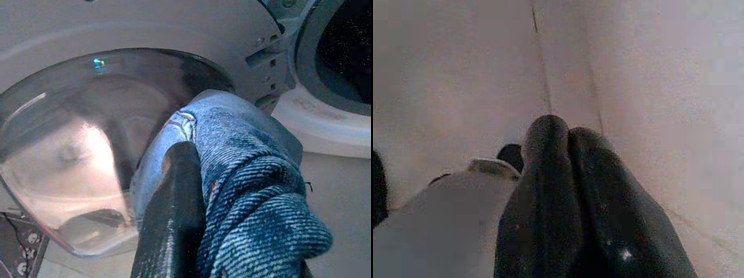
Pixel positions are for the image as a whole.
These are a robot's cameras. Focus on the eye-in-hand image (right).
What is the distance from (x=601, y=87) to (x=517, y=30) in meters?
0.195

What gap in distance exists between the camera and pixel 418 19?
0.617 meters

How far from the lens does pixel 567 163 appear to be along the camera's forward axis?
0.073 metres

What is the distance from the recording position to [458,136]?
62.7cm

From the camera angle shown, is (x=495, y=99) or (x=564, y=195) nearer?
(x=564, y=195)

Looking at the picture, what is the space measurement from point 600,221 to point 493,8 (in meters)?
0.637

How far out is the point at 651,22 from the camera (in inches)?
13.45

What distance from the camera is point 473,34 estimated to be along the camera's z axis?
62.4 cm

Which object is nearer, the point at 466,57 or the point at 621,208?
the point at 621,208

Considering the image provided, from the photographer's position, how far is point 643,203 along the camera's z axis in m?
0.064

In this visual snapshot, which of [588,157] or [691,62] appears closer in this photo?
[588,157]

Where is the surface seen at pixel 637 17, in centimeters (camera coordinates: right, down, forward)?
(8.9, -13.8, 37.8)

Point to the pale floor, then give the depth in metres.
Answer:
[451,57], 0.623 metres

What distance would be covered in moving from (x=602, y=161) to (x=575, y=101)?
57.0 cm

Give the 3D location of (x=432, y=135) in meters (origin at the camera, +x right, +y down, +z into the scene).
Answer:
(-0.246, -0.008, 0.625)

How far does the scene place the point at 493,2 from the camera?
2.045 feet

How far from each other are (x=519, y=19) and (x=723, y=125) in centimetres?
47.5

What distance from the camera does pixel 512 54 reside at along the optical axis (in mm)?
629
